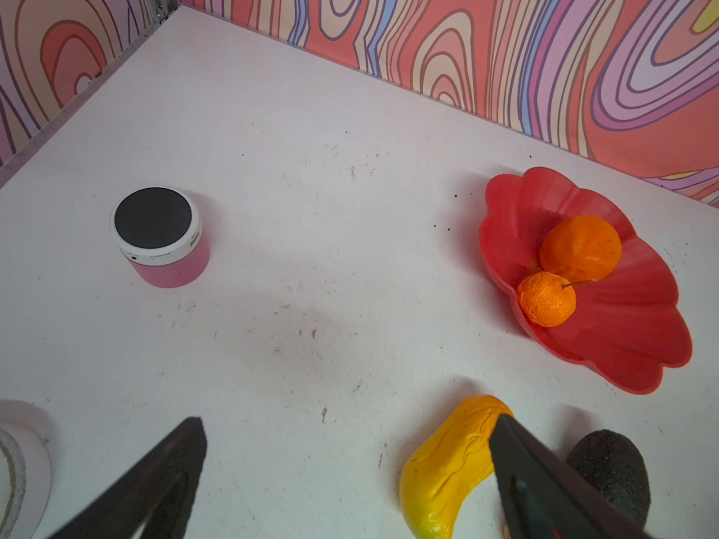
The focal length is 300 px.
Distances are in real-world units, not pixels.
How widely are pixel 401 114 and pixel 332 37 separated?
170 mm

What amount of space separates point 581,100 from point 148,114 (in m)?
0.647

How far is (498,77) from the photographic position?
50.7cm

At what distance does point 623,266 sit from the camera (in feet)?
1.318

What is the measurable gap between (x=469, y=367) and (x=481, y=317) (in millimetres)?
58

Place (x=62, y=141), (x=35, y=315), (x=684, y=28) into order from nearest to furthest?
(x=35, y=315), (x=62, y=141), (x=684, y=28)

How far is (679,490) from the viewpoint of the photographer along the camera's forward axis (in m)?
0.313

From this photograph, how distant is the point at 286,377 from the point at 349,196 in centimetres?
20.4

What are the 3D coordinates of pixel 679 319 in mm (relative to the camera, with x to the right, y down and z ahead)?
(351, 51, 354)

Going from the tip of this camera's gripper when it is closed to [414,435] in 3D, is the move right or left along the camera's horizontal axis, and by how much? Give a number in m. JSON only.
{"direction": "right", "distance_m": 0.052}

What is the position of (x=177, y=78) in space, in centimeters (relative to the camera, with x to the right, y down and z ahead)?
(-23.3, -22.8, 36.7)

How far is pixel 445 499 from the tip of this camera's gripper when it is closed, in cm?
16.2

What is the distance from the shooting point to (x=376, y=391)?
26.9cm

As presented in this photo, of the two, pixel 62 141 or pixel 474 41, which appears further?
pixel 474 41

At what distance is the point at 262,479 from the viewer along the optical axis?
0.712 ft

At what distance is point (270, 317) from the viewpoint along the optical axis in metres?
0.270

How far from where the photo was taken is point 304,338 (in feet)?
0.888

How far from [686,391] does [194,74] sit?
701mm

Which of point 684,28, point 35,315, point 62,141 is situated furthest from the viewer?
point 684,28

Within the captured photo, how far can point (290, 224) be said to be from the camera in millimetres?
320

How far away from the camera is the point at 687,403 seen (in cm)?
36.7

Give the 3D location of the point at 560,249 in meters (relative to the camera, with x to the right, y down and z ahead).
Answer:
(0.228, -0.022, 0.358)

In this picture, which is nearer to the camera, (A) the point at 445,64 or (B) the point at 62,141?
(B) the point at 62,141

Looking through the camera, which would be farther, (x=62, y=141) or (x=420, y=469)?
(x=62, y=141)

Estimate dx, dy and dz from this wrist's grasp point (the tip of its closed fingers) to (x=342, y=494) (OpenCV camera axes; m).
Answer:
(-0.007, 0.108, 0.134)

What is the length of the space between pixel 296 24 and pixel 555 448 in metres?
0.622

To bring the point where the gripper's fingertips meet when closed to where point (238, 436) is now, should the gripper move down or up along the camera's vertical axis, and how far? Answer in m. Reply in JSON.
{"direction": "down", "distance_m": 0.068}
